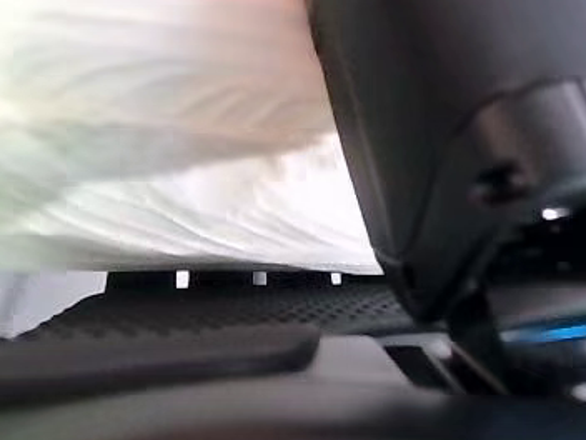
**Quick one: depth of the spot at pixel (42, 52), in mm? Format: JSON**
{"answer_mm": 86}

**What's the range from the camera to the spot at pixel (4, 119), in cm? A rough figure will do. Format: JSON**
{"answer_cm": 9}

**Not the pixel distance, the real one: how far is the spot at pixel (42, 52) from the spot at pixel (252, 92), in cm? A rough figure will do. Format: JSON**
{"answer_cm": 4}

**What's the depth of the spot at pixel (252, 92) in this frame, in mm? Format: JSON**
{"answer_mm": 87}

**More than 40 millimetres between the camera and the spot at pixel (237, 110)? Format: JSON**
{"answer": true}

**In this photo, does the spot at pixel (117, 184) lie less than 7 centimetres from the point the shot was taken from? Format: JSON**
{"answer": false}

